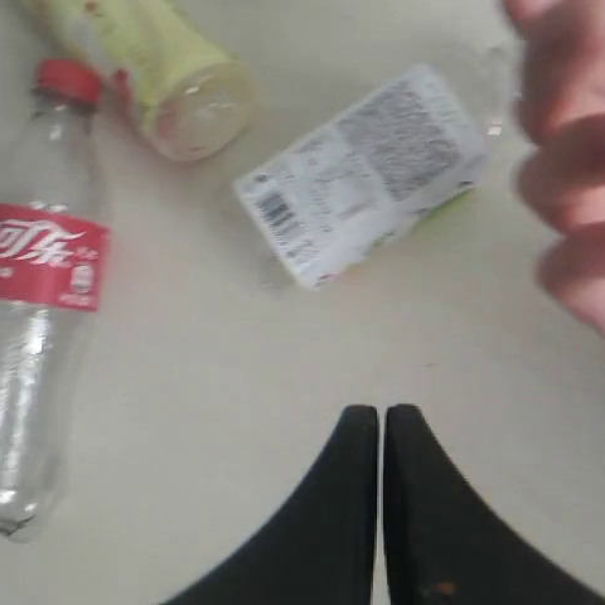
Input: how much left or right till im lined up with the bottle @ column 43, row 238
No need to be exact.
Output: left: 16 cm
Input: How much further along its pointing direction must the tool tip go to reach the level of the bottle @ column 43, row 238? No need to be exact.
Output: 19 cm
